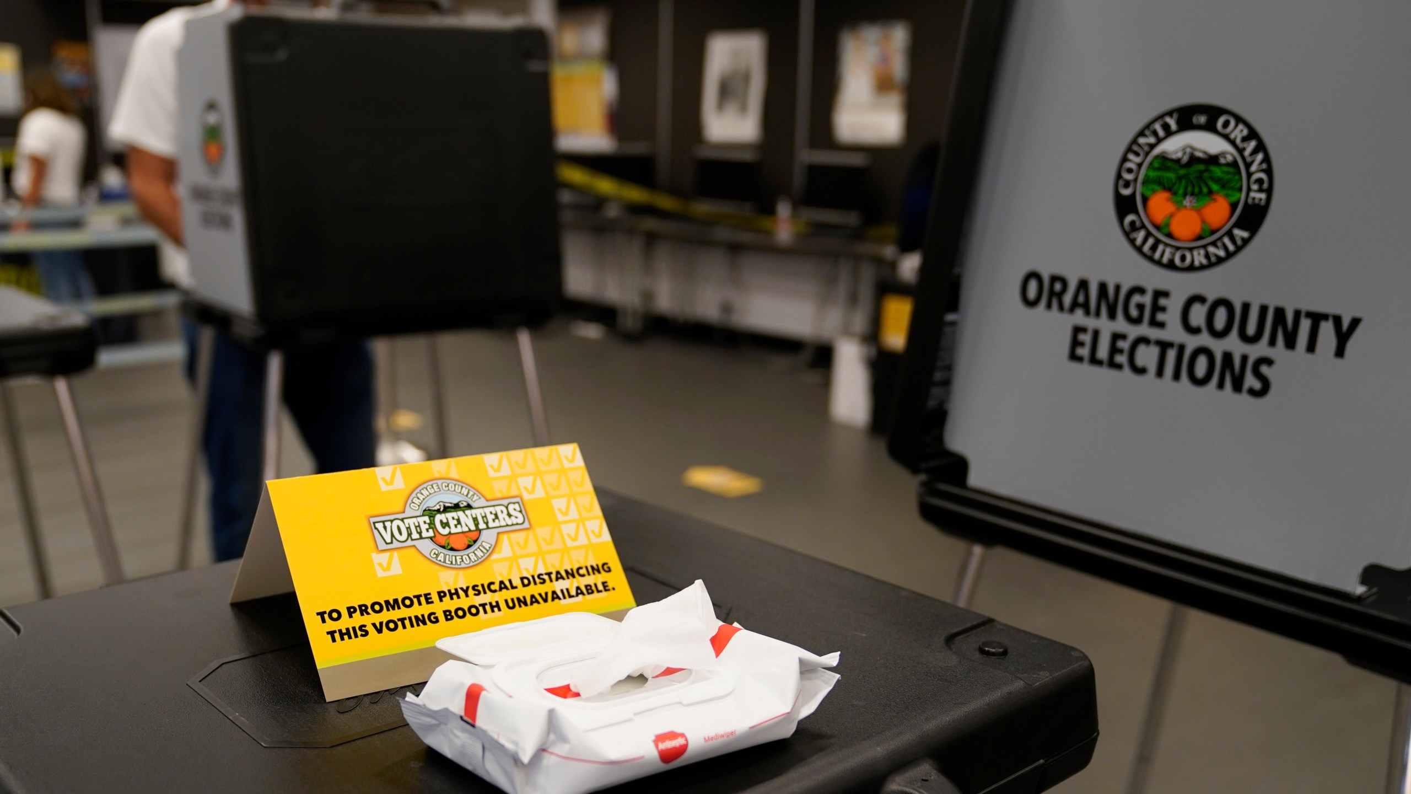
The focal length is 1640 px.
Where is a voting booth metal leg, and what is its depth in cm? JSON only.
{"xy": [197, 444], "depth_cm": 294.3}
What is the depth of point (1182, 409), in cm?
181.7
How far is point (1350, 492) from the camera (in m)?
1.728
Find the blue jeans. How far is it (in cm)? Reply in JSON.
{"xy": [312, 410], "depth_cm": 309.1}
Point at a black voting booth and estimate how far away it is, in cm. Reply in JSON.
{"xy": [364, 191], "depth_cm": 248.8}
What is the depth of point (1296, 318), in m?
1.747
